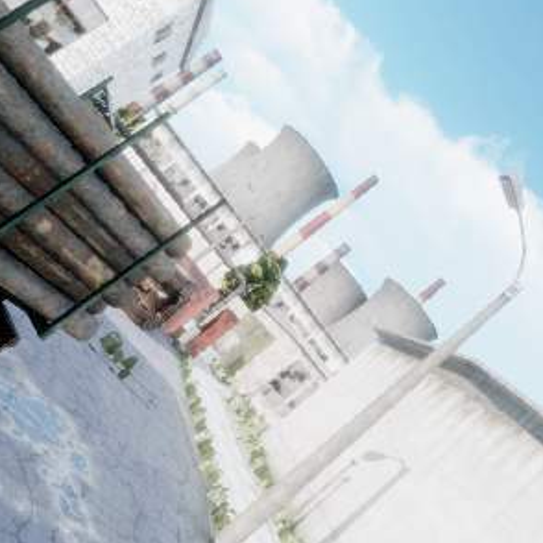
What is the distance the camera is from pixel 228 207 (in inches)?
2756

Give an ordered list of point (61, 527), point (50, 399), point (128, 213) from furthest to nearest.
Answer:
point (50, 399) → point (61, 527) → point (128, 213)

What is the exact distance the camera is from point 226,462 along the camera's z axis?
20207 millimetres

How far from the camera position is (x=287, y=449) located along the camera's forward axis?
25596 millimetres

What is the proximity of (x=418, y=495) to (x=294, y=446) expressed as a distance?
8.35m

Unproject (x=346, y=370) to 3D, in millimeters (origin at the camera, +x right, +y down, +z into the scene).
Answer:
(3751, 4782, 28100)

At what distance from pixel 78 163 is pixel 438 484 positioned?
51.1 ft

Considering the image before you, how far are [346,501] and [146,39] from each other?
73.6ft

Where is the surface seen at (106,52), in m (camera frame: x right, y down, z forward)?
(-6.82, -9.39, 27.18)

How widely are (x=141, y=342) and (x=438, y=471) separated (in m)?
11.6

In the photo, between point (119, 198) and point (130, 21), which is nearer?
point (119, 198)

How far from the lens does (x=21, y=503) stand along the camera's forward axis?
7965 millimetres

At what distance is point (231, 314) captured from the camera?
31.8m

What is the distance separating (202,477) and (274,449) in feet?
34.8

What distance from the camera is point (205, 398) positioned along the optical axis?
26.4 metres

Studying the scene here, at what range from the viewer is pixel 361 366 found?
27.4m

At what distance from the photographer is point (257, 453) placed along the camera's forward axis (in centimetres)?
2564

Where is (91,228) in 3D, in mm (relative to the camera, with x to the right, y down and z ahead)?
(-1883, -461, 6867)

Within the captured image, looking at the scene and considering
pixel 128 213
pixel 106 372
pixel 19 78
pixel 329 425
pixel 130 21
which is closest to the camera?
pixel 19 78

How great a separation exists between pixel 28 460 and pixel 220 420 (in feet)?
54.4

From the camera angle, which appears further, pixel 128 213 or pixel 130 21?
pixel 130 21

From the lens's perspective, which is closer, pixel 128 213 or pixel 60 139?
pixel 60 139

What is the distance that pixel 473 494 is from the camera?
53.8 feet
